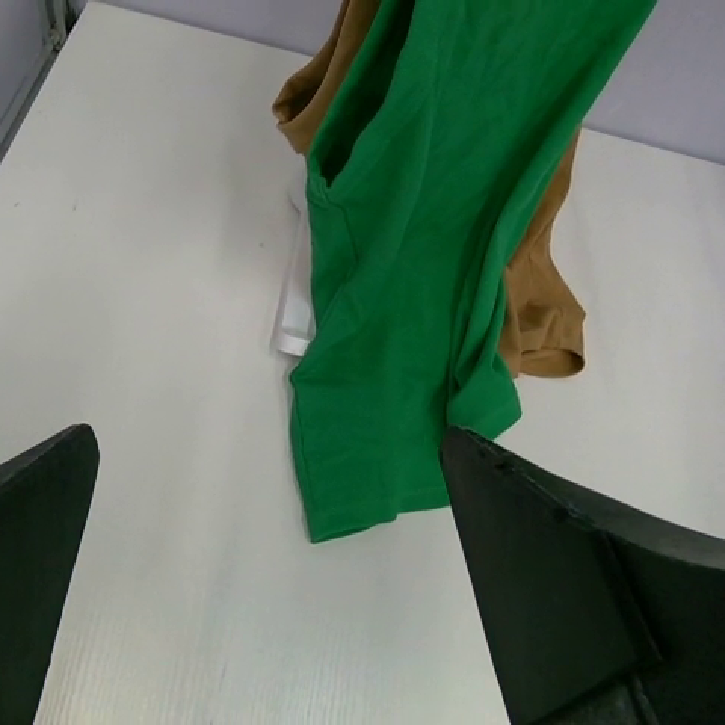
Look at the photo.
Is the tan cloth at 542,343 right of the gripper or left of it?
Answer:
right
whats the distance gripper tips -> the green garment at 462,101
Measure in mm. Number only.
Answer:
303
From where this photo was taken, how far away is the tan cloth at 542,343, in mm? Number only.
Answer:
505
